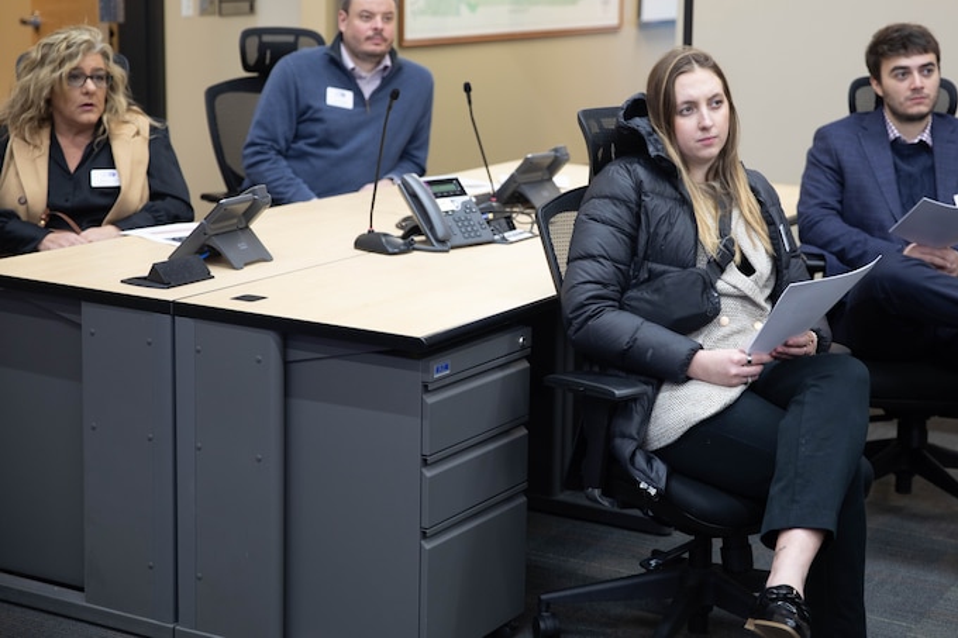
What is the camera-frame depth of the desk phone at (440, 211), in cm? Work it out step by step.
Edge pixels: (410, 173), (449, 249)
Real span across the view ≈ 21.6 cm
Span in the image = sqrt((449 - 410)^2 + (249 - 173)^2) = 85 px
Focal length ≈ 1430 px
Distance = focal length * real span / span in the image = 1430 * 21.6 / 85 = 363.4 cm
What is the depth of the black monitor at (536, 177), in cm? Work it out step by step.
Edge pixels: (564, 146), (511, 206)
Real span across the view ≈ 23.3 cm
Span in the image = sqrt((564 - 511)^2 + (206 - 146)^2) = 80 px
Distance = focal length * real span / span in the image = 1430 * 23.3 / 80 = 416.5 cm
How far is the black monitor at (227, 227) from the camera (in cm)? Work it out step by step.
Edge pixels: (168, 257), (272, 257)
Real span across the view ≈ 23.2 cm
Span in the image = 272 - 168 = 104 px
Distance = focal length * real span / span in the image = 1430 * 23.2 / 104 = 319.0 cm
